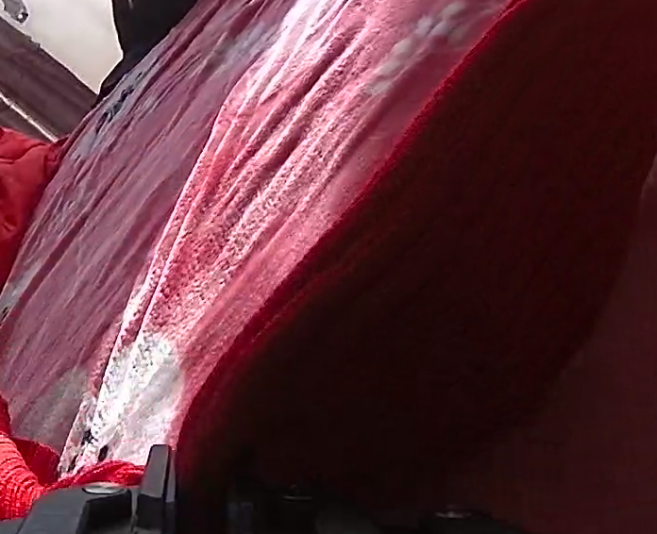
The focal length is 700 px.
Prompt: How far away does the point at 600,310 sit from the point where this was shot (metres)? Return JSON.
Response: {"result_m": 0.173}

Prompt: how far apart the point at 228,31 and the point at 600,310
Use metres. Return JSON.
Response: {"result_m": 0.561}

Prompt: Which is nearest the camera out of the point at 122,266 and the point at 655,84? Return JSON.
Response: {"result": "point at 655,84"}

